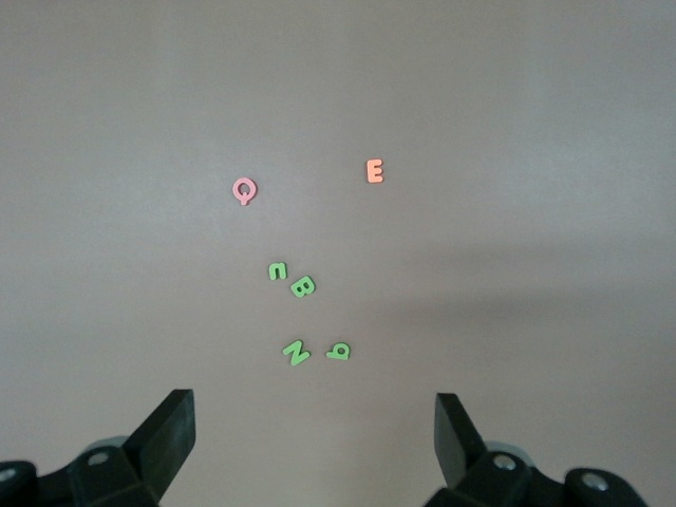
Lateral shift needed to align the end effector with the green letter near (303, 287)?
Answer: 4.6 cm to the left
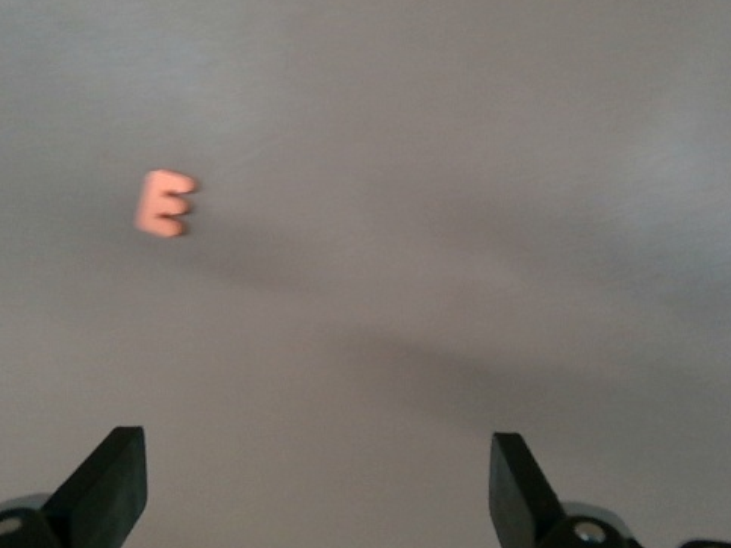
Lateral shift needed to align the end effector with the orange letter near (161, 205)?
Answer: 9.0 cm to the left
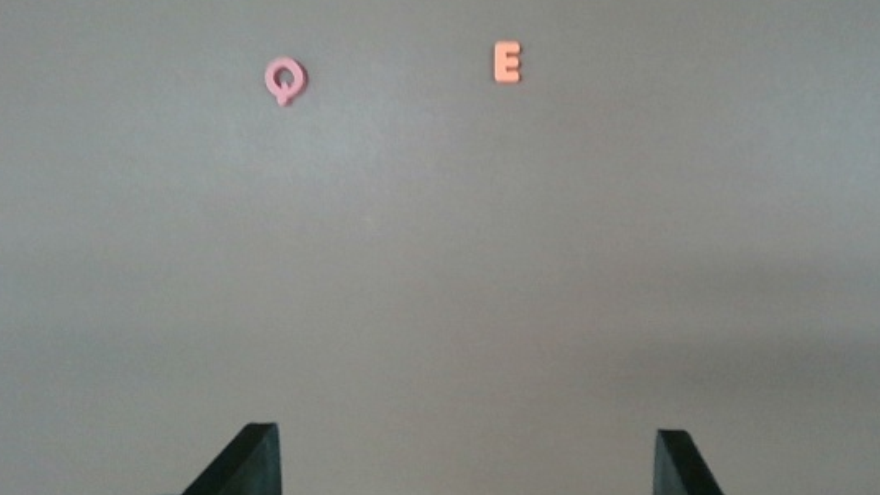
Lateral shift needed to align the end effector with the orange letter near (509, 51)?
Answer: 1.0 cm to the right
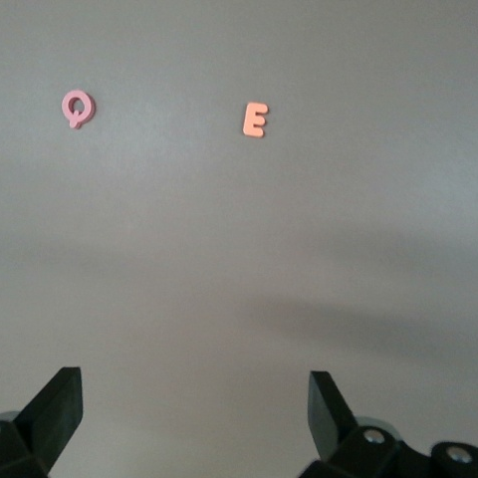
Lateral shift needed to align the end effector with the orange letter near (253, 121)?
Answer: 4.3 cm to the right
